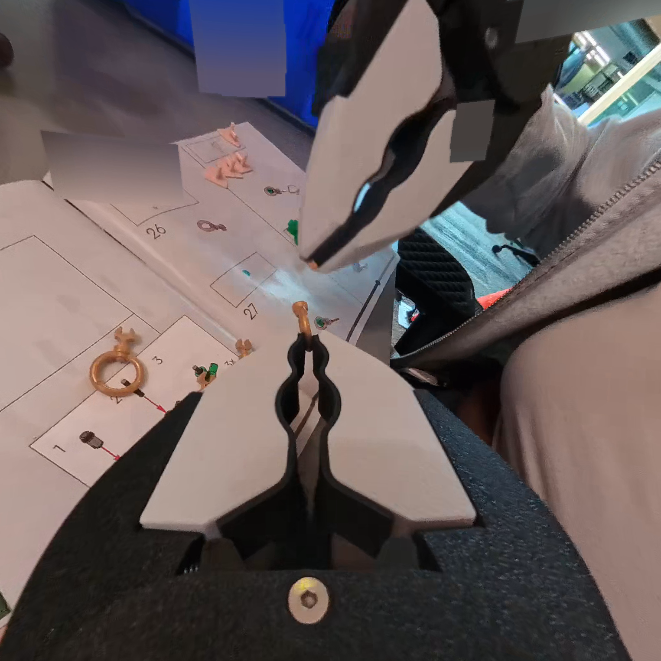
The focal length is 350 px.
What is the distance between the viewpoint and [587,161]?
326 millimetres

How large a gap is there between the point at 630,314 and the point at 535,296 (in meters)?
0.06

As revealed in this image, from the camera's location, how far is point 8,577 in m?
0.09

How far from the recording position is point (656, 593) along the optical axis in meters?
0.16

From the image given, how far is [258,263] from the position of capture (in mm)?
227

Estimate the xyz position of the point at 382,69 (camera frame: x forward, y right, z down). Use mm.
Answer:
(130, 17, -89)

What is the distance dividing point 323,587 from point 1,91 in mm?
278

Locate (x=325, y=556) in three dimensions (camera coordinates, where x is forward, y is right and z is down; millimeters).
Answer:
(146, -3, 100)

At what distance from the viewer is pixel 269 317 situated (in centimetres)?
20.6

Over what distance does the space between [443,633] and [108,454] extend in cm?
12.6

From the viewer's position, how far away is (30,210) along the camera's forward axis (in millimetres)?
158

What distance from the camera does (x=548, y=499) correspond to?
0.690 feet

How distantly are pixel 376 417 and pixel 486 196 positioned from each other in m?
0.31

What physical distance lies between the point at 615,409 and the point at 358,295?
0.575ft

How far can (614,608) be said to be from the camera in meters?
0.16

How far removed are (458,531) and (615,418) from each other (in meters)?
0.21

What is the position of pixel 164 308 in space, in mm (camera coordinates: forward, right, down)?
(170, -83, -10)

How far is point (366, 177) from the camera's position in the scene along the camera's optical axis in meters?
0.14
